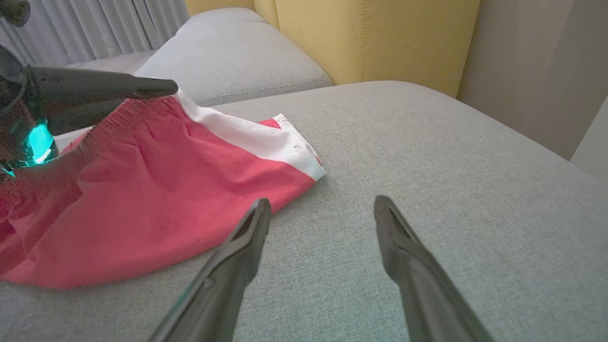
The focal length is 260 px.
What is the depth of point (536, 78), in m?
0.507
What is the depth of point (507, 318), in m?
0.147
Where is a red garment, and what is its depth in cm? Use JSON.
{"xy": [164, 208], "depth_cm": 18.7}
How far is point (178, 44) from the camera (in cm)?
95.7
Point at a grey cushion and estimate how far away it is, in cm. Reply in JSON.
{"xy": [539, 240], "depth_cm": 18.5}
